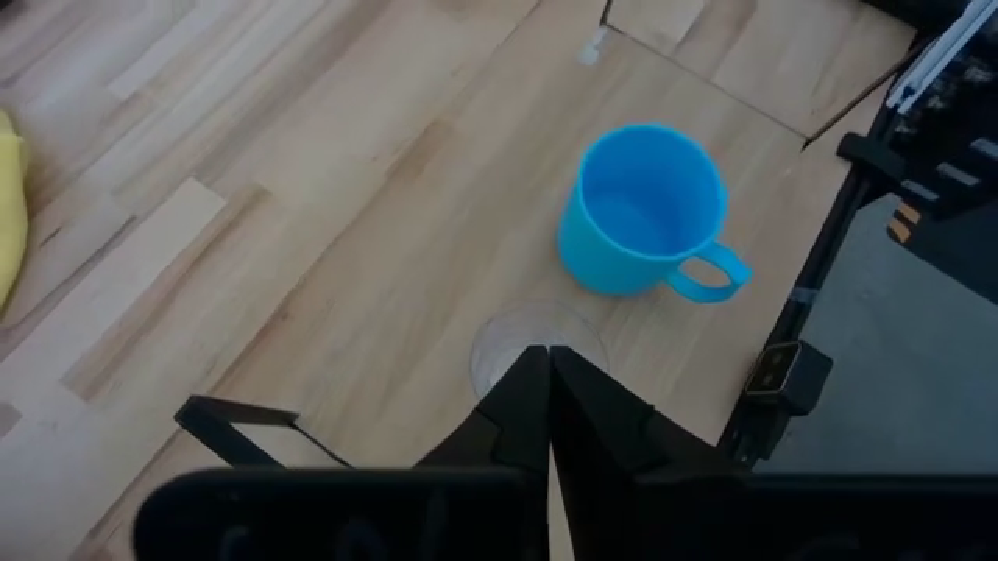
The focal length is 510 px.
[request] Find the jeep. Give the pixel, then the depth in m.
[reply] I can't find the jeep in this picture.
[request] At which pixel can you see the mug, and how far away, in m?
[reply] [647, 211], 0.36 m
